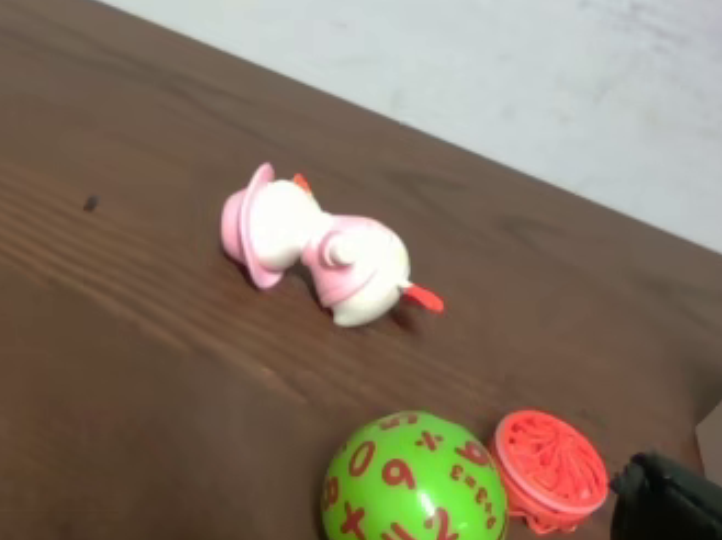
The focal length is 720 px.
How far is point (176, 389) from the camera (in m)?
0.317
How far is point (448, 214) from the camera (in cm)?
51.3
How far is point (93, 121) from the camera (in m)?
0.477
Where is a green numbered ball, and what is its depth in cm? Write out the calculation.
Position in the image: (413, 503)
Edges: (321, 508), (505, 508)
Size in the image = 505 - 321 = 184 px
Actual size ~ 6.3 cm
Distance from the camera = focal length * actual size / size in the image = 720 * 6.3 / 184 = 24.7 cm
